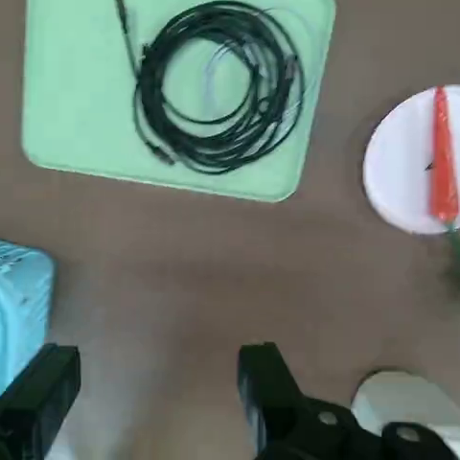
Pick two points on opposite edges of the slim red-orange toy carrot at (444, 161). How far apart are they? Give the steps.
Real size ≈ 16.8 cm
Edges: (444, 91), (444, 224)
Apparent size = 224 - 91 = 133 px
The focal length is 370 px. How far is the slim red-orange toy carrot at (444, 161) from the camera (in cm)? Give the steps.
Distance from the camera = focal length × real size / apparent size = 370 × 16.8 / 133 = 46.7 cm
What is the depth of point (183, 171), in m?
0.507
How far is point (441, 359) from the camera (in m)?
0.551
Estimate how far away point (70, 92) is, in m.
0.494
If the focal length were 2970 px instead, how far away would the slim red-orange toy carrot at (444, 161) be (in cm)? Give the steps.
Distance from the camera = focal length × real size / apparent size = 2970 × 16.8 / 133 = 375.2 cm
